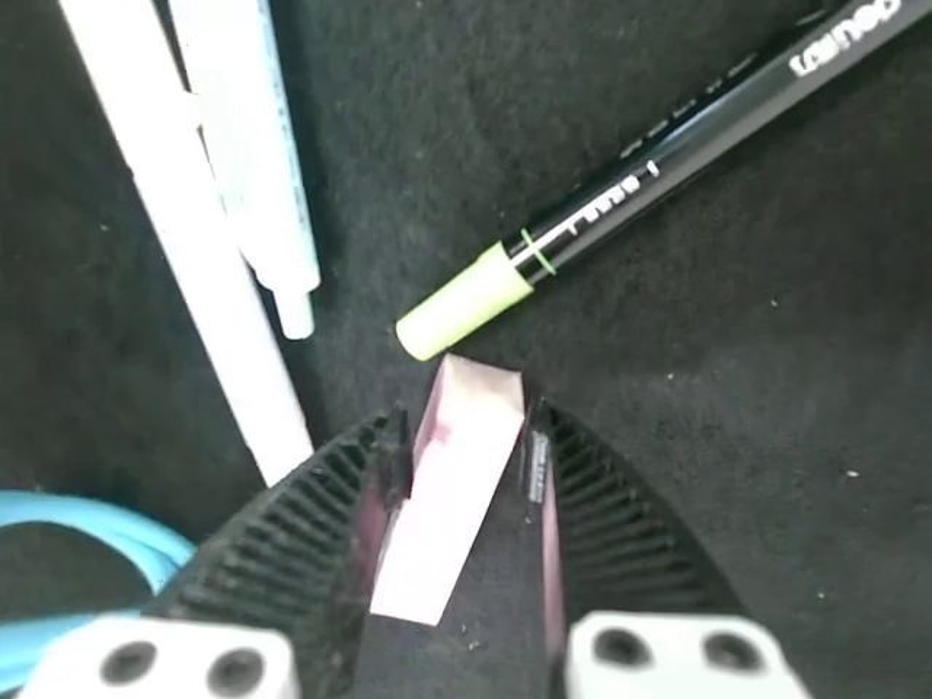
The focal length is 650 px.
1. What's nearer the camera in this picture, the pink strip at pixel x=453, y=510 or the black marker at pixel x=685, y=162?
The black marker.
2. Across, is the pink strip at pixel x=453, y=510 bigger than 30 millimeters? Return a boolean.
False
